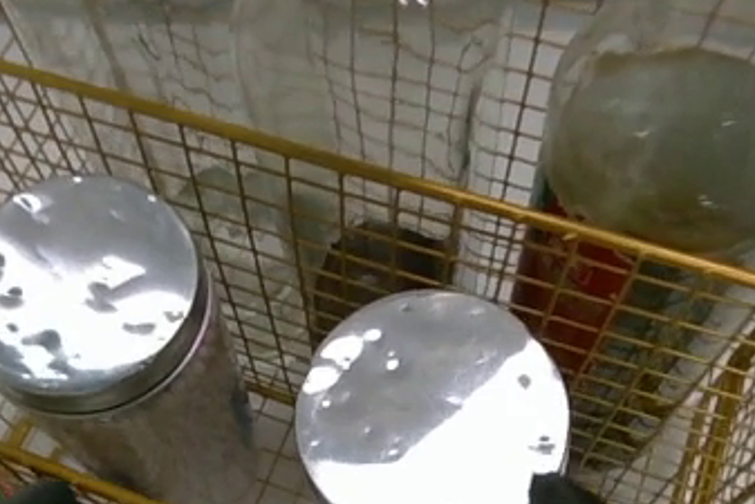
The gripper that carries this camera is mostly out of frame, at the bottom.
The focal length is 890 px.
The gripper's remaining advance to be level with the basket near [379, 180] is seven centimetres.
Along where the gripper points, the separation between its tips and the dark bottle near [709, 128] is eight centimetres.
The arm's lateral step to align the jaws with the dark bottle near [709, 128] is eight centimetres right.
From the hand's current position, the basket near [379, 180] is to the right.
